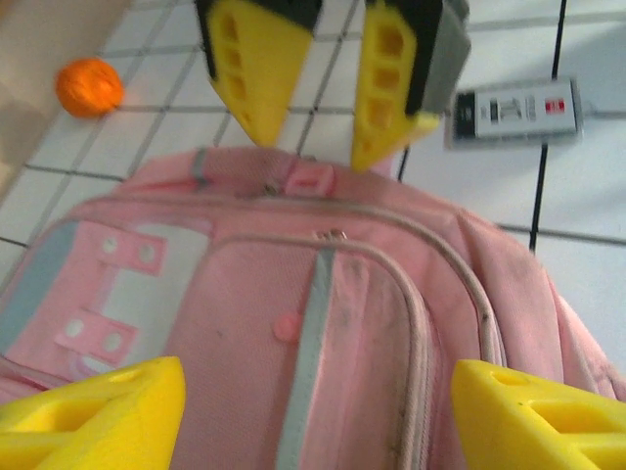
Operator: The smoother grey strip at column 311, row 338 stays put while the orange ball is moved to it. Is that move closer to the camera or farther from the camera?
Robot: closer
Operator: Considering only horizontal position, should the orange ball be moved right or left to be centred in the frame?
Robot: right
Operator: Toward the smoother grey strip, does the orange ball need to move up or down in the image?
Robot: down
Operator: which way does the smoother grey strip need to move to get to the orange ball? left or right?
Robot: left
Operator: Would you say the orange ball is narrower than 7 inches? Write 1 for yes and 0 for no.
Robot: 1
